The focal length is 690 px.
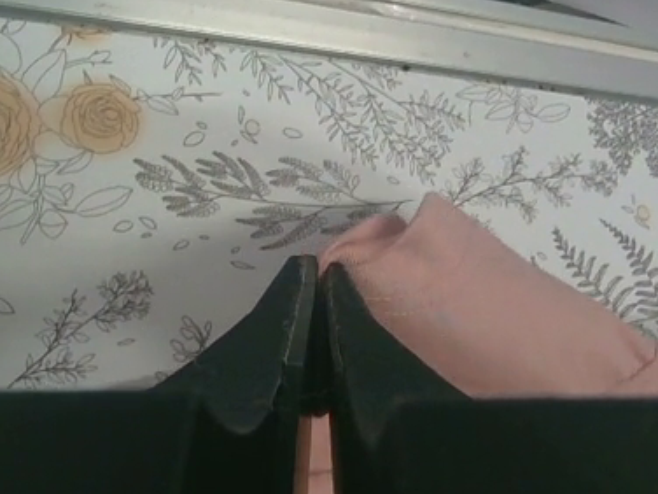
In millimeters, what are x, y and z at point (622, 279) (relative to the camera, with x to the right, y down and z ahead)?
(139, 15, 327)

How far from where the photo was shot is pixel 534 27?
32.6 centimetres

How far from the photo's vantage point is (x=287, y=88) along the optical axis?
27.2 cm

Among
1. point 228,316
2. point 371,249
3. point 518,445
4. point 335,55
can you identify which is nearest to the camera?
point 518,445

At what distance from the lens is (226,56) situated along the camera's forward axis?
0.864 ft

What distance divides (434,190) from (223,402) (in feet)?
0.749

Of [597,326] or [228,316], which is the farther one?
[597,326]

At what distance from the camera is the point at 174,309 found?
246mm

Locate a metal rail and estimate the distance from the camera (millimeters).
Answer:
[303,2], 279 millimeters

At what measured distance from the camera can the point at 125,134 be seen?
0.246 m

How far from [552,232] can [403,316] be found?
0.332 feet

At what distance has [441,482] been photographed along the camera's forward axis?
0.032 m

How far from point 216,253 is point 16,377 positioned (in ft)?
0.255

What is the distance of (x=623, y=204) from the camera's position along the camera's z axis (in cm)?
33.3

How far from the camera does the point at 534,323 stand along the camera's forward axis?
0.900 feet

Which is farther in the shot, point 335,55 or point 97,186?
point 335,55

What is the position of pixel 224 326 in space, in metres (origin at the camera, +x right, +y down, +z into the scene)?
(-0.038, 0.029, 0.253)

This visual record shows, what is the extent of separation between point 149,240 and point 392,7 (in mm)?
147
